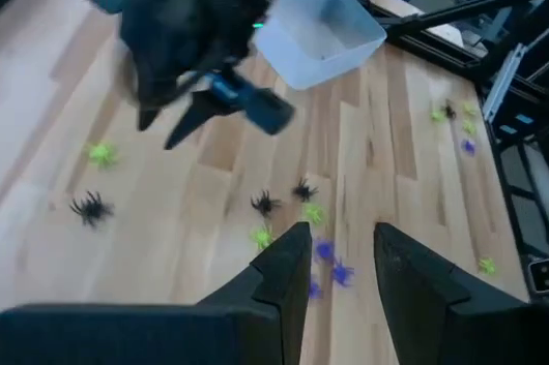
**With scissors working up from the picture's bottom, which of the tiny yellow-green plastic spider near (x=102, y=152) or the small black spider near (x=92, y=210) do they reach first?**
the small black spider

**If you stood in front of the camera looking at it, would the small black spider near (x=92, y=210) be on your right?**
yes

